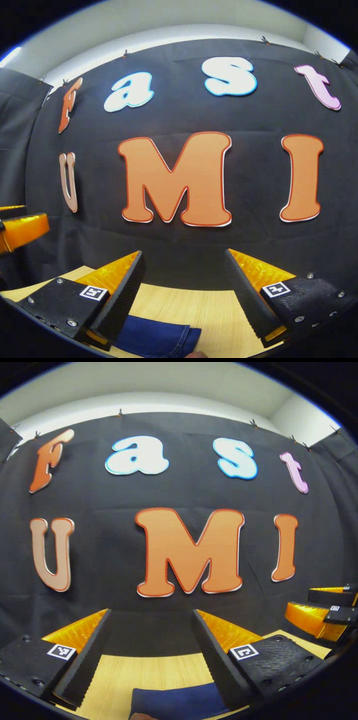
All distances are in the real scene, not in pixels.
1. How far off is the point at (276, 467) from the point at (288, 534)? Round it. Answer in a sentence.
The distance from the point at (288, 534) to the point at (276, 467) is 23 cm.
2. How far off is the point at (245, 638) from the point at (233, 641)? Round it. Answer in a sentence.
The distance from the point at (233, 641) to the point at (245, 638) is 1 cm.
3. How far off is the point at (79, 647) from the point at (287, 571)? Round it. Answer in a sentence.
The distance from the point at (287, 571) to the point at (79, 647) is 48 cm.
4. the point at (276, 467) further from lens than the point at (245, 638)
yes
5. I'd like to know which is nearer the camera: the point at (233, 641) or the point at (287, 571). Answer in a sentence.
Looking at the point at (233, 641) and the point at (287, 571), what sits nearer the lens is the point at (233, 641).
